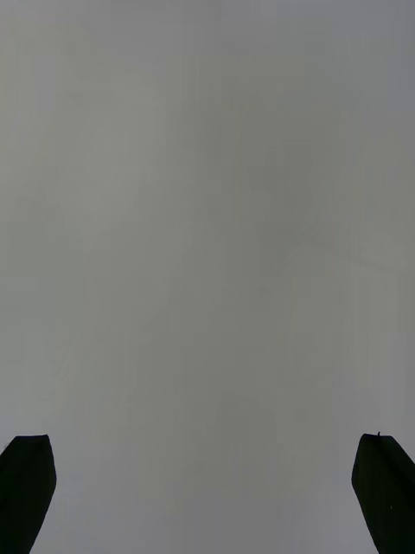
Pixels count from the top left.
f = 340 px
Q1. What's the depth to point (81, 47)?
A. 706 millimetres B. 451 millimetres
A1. B

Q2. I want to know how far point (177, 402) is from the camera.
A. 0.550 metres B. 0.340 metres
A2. B

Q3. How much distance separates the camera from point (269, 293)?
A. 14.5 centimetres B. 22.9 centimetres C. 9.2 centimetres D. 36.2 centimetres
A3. D

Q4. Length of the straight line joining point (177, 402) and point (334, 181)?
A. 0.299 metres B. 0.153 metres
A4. A

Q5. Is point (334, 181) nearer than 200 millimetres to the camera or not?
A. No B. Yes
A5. A

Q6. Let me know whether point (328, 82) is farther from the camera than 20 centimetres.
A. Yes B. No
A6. A

